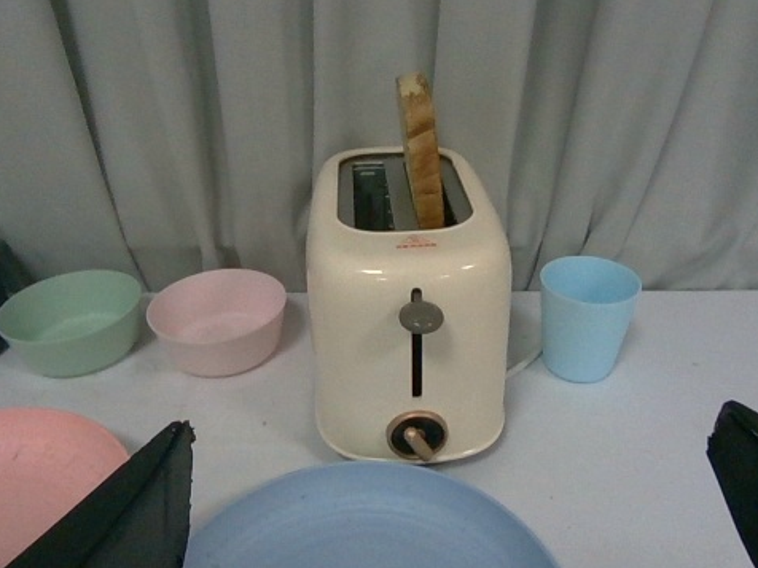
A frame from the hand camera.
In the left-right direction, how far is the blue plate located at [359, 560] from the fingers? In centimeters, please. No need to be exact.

2 cm to the left

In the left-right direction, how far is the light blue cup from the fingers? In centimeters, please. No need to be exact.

14 cm to the right

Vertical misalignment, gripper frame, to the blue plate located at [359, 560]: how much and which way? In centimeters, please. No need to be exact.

25 cm down

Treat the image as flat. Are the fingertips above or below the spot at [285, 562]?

above

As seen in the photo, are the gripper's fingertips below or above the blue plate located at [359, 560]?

above

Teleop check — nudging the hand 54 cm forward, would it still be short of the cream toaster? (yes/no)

no

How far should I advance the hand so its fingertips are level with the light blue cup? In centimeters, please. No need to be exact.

32 cm

